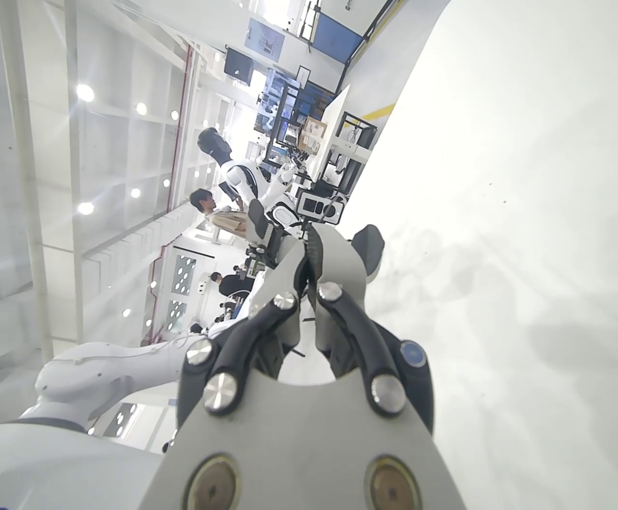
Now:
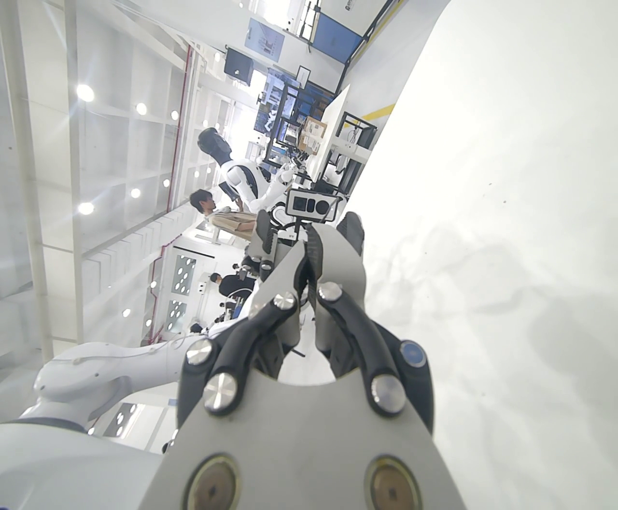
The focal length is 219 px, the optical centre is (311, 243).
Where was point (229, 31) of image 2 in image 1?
[229, 31]
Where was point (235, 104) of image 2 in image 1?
[235, 104]
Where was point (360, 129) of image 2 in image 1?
[360, 129]
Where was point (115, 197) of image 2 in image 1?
[115, 197]
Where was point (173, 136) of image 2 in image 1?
[173, 136]
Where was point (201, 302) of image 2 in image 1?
[201, 302]
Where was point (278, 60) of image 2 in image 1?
[278, 60]
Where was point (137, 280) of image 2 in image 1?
[137, 280]
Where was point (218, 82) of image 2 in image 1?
[218, 82]
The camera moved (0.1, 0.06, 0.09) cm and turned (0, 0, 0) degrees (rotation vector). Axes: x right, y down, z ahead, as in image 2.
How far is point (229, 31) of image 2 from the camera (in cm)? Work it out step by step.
Match in image 1: (229, 31)
Lens distortion: small
Corrected for the turn = (229, 31) rotated by (0, 0, 0) degrees = (229, 31)
Parallax in x = 229 - 229 = 0 px, too small to triangulate
Depth ≈ 401.7 cm
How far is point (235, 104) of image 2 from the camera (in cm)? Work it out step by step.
Match in image 1: (235, 104)
Lens distortion: small
Corrected for the turn = (235, 104) rotated by (0, 0, 0) degrees = (235, 104)
Parallax in x = 235 - 235 = 0 px, too small to triangulate
Depth ≈ 540.9 cm
